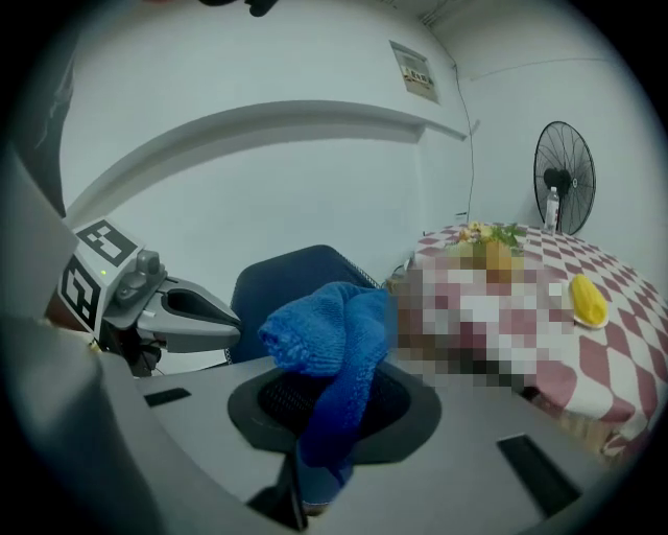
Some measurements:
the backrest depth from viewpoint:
41.9 cm.
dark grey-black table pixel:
No dark grey-black table visible.
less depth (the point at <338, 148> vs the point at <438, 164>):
The point at <338, 148>.
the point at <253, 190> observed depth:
72.7 cm.
